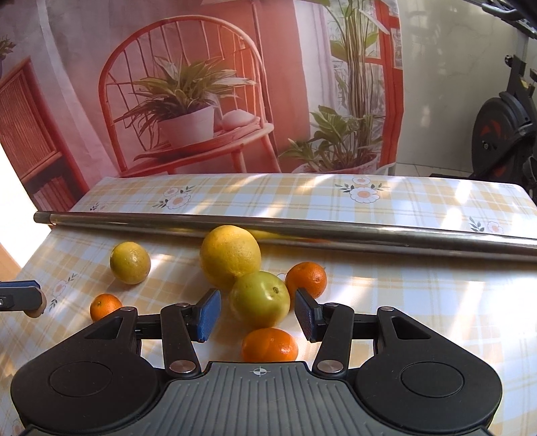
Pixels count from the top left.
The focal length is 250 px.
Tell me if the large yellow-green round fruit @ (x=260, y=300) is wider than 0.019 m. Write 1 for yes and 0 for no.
1

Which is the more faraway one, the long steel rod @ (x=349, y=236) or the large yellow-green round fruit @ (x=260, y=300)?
the long steel rod

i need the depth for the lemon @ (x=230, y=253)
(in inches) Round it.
8 in

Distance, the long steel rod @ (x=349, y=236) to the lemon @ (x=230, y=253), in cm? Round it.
11 cm

